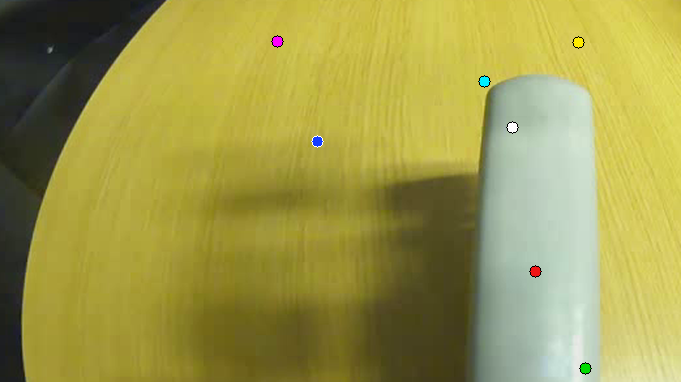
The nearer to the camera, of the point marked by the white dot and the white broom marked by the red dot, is the white broom marked by the red dot.
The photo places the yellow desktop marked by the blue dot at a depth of 0.270m.
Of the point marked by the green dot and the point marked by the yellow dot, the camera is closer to the point marked by the green dot.
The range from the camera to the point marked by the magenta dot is 0.354m.
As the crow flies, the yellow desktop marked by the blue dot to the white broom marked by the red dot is 0.193m.
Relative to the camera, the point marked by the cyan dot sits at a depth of 0.275m.
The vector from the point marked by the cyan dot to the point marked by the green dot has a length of 0.242m.
